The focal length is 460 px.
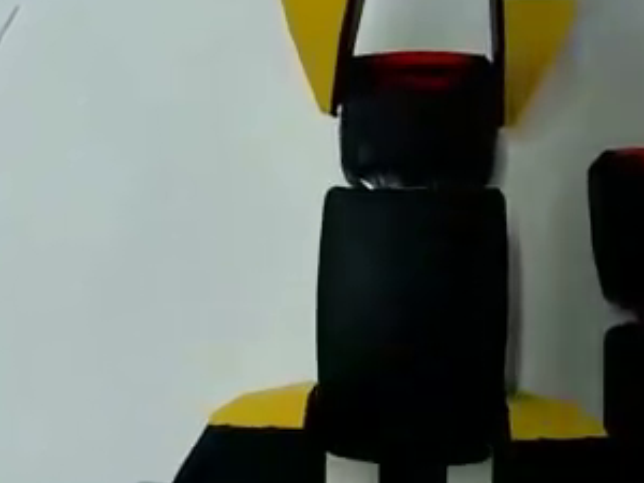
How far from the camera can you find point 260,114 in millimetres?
178

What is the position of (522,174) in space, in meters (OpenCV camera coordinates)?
(0.069, -0.022, 0.146)

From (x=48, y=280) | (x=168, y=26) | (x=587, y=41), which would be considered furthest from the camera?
(x=168, y=26)

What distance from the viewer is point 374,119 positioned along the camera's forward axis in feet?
0.46

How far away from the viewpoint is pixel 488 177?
13.9 centimetres

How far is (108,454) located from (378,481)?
0.348 feet

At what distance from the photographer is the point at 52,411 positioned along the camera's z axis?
163mm

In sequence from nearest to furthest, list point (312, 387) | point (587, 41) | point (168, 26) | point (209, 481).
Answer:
point (209, 481)
point (312, 387)
point (587, 41)
point (168, 26)

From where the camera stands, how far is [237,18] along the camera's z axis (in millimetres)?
200

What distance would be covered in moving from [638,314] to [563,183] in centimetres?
5.3

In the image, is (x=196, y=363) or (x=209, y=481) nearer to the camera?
(x=209, y=481)

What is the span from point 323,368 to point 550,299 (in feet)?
0.25

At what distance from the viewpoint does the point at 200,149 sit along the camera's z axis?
0.591 feet

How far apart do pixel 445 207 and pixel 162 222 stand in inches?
4.43

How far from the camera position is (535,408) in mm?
92

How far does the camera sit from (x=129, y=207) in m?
0.18

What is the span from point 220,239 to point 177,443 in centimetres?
7.7

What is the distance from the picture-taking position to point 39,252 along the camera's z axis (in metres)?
0.19

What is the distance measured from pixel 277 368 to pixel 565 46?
16.8cm

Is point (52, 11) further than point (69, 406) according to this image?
Yes

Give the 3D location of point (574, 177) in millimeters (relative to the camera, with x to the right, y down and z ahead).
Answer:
(88, -21, 141)

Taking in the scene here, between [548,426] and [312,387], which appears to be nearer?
[548,426]

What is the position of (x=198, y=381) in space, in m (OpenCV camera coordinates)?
(-0.044, 0.050, 0.152)
